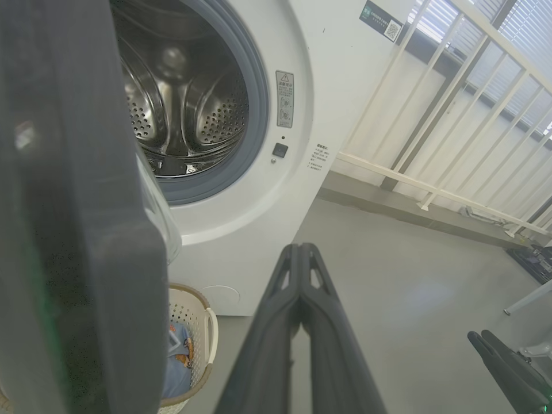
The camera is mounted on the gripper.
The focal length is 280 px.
Measured from the camera, the white railing at (457,144) is 1.45 metres away.
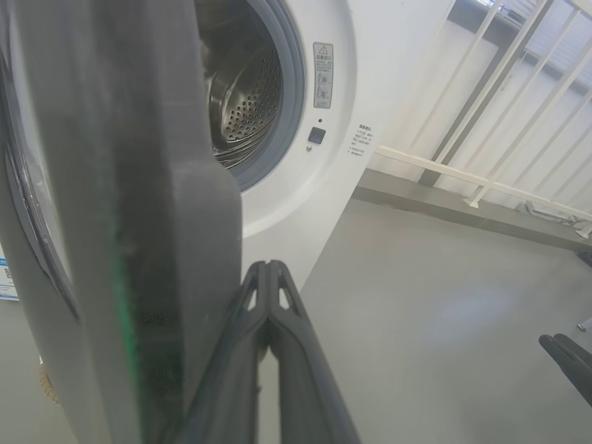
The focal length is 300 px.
Measured from the camera, the white railing at (497,184) is 1.53 metres away.
